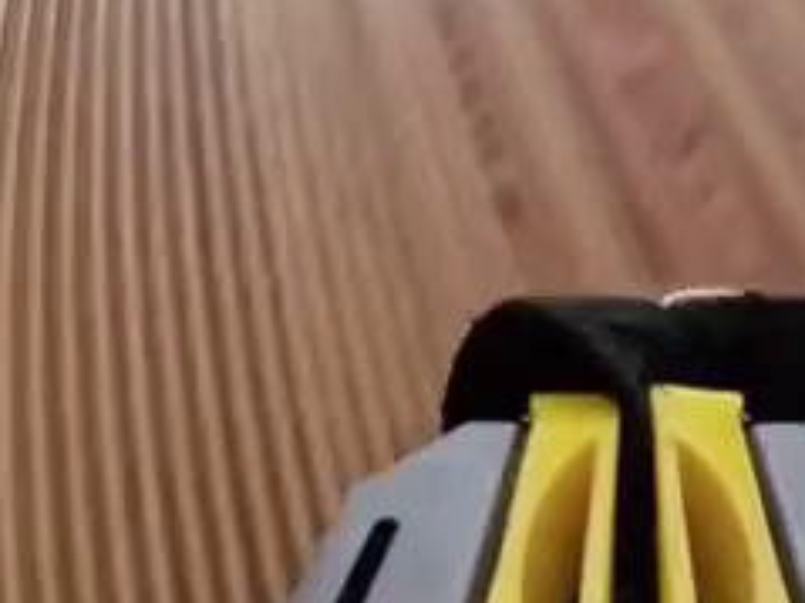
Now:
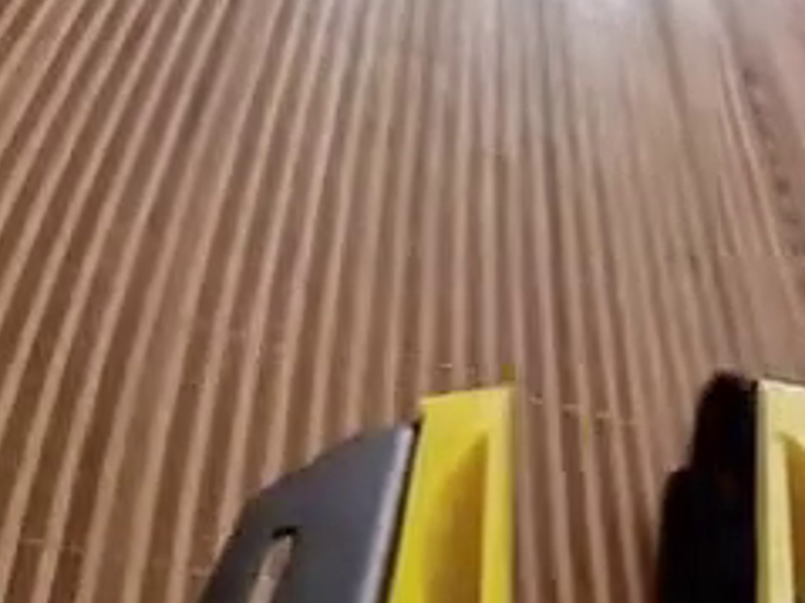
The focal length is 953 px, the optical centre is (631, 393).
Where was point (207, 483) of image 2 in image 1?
out of view
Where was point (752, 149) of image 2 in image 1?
[437, 59]
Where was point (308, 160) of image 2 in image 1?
out of view
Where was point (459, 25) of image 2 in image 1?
[97, 3]
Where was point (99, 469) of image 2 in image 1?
out of view
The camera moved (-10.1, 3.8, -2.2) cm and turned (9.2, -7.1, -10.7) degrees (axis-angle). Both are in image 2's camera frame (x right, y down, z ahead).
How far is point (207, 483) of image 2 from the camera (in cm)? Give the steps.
Same point in image 1: out of view, so can't triangulate
Estimated depth ≈ 32.8 cm
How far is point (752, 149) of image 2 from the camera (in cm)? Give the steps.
Same point in image 1: (437, 59)
Lens distortion: too large to triangulate
Estimated depth ≈ 64.4 cm
